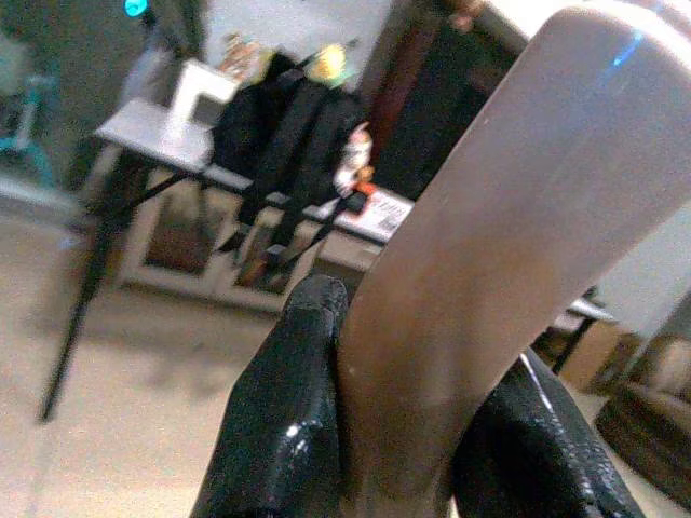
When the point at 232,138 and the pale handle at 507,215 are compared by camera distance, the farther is the point at 232,138.
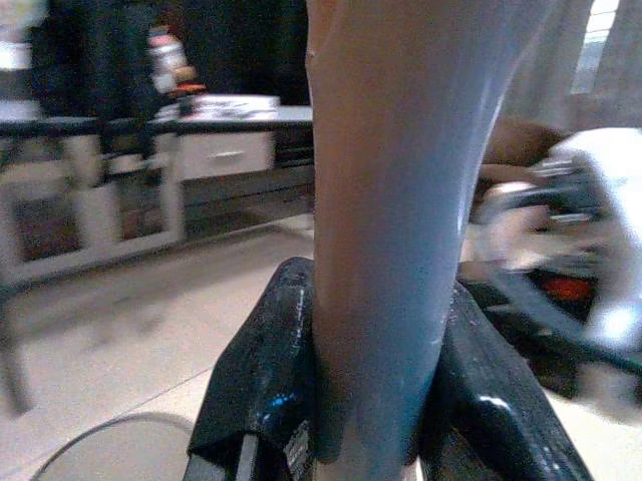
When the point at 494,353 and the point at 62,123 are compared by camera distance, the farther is the point at 62,123.
